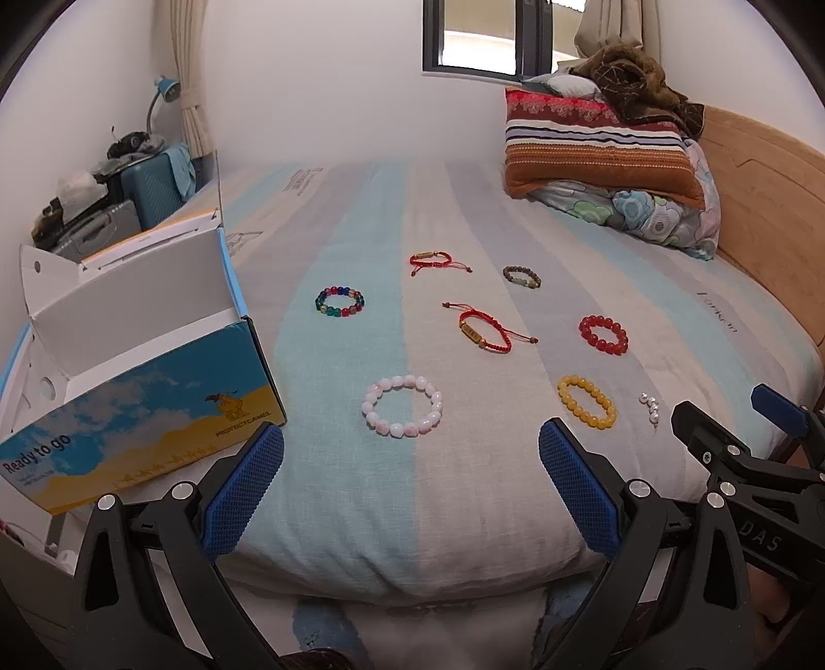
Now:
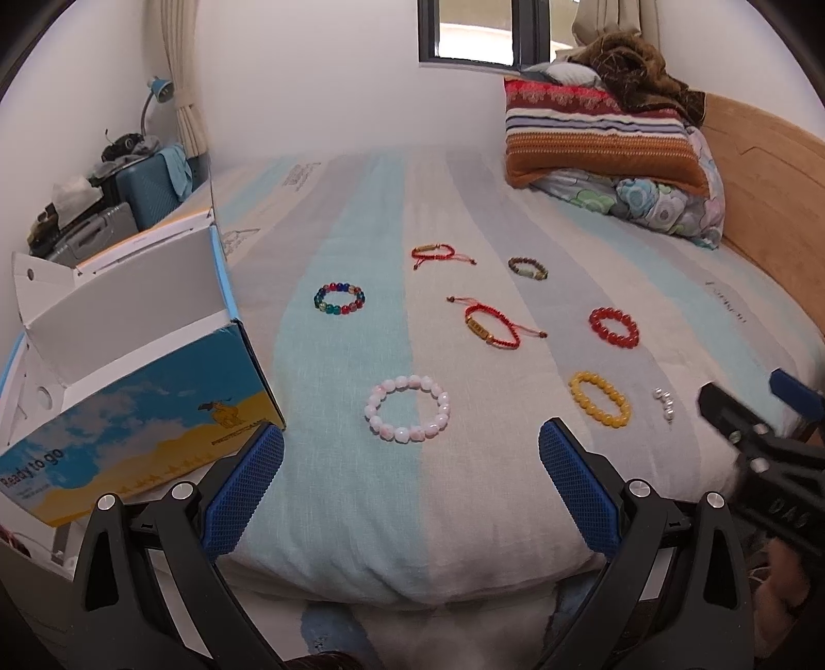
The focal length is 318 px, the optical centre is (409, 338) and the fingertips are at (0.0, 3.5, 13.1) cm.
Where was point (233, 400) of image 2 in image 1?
[239, 392]
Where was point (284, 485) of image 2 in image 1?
[282, 482]
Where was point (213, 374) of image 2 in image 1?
[221, 368]
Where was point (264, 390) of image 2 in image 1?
[268, 384]
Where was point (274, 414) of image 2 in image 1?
[276, 408]
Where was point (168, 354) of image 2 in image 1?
[179, 347]
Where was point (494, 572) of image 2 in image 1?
[481, 565]
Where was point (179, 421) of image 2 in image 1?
[185, 412]
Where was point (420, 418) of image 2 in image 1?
[414, 415]
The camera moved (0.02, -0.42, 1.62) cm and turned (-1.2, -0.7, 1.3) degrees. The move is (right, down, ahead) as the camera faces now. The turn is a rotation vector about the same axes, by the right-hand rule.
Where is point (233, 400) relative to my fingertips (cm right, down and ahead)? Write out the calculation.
Same point in image 1: (239, 392)
Lens distortion: too large to triangulate
Estimated depth ≈ 20.2 cm
Right of the camera ≈ -12.8 cm
Down from the camera ≈ 4.5 cm
From the fingertips = (right, down, depth) - fingertips = (-12.8, 4.5, 20.2) - (0.0, 3.5, 13.1) = (-12.8, 1.0, 7.1) cm
Between the fingers? no
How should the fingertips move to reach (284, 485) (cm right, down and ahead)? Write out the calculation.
Same point in image 1: (282, 482)
Lens distortion: too large to triangulate
Estimated depth ≈ 21.4 cm
Right of the camera ≈ -9.8 cm
Down from the camera ≈ 11.5 cm
From the fingertips = (right, down, depth) - fingertips = (-9.8, 11.5, 21.4) - (0.0, 3.5, 13.1) = (-9.8, 8.0, 8.3) cm
Between the fingers? no
